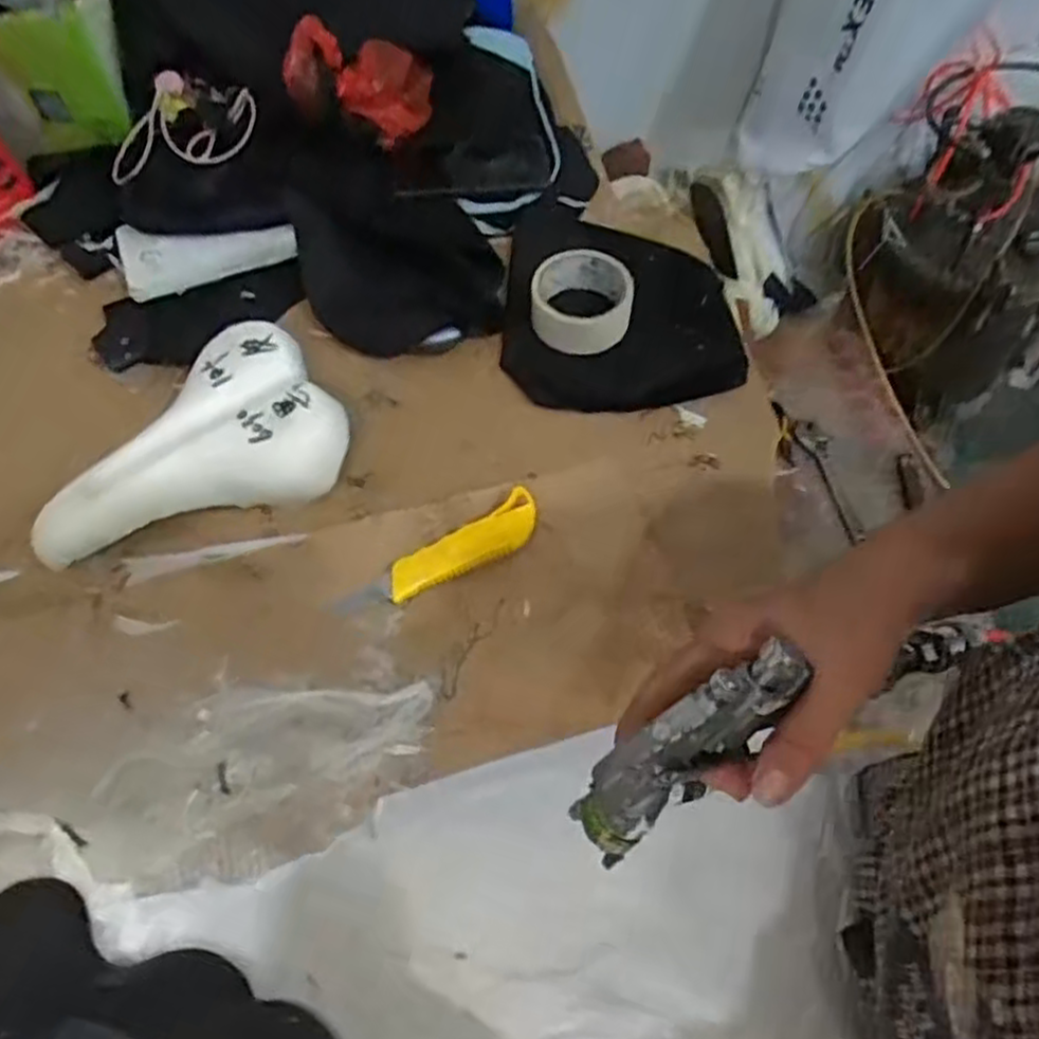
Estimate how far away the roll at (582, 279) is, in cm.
74.2
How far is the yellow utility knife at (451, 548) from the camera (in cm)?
62.1
